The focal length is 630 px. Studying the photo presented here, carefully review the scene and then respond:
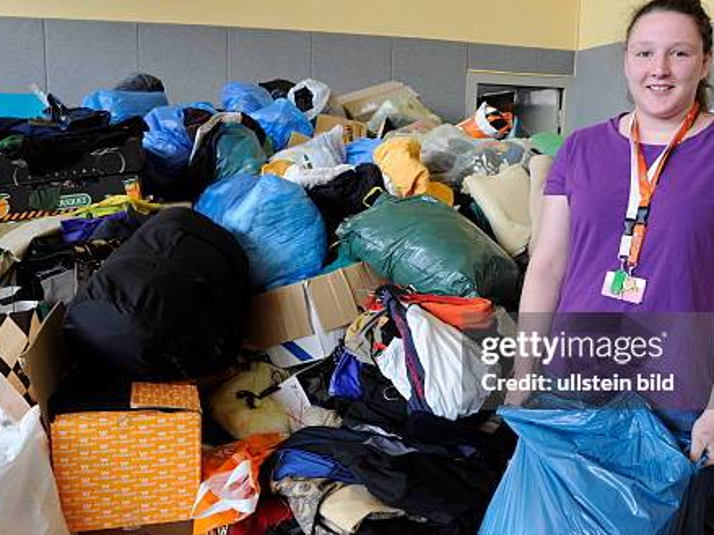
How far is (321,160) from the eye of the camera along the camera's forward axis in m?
2.54

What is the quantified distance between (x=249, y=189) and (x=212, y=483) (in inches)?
38.4

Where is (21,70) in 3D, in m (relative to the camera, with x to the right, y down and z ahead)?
(-2.17, -1.28, 4.12)

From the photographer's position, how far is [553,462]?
3.38 feet

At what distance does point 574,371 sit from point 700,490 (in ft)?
0.88

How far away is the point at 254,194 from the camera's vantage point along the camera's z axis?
6.80 feet

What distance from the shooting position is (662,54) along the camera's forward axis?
3.35ft

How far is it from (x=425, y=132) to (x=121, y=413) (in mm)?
2277

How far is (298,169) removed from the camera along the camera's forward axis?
2.39m

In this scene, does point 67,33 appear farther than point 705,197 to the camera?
Yes

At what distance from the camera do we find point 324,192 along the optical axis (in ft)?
7.57

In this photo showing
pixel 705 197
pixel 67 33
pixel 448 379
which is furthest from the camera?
pixel 67 33

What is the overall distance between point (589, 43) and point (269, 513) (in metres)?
4.73

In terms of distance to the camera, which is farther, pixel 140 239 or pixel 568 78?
pixel 568 78

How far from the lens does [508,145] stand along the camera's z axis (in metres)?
2.77

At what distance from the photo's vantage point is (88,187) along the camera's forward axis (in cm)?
229

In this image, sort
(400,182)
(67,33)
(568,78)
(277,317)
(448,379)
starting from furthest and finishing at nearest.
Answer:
1. (568,78)
2. (67,33)
3. (400,182)
4. (277,317)
5. (448,379)

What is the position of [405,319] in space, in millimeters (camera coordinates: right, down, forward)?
(127, 134, 1643)

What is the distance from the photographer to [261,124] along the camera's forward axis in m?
3.09

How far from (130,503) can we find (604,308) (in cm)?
118

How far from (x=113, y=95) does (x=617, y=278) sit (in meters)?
2.82

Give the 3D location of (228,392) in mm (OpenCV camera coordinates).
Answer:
(-383, 373, 1910)

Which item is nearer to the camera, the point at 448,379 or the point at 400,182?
the point at 448,379
